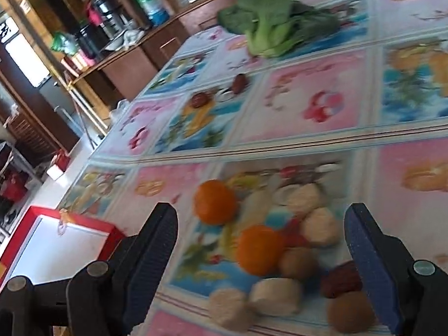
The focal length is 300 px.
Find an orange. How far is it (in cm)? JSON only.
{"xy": [216, 204], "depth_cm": 21.9}
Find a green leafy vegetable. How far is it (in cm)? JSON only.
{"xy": [273, 21], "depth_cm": 37.6}
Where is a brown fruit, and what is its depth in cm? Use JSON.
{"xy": [350, 313], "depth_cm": 12.2}
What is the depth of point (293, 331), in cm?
14.3
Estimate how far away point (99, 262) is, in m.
0.07
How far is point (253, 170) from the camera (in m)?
0.26
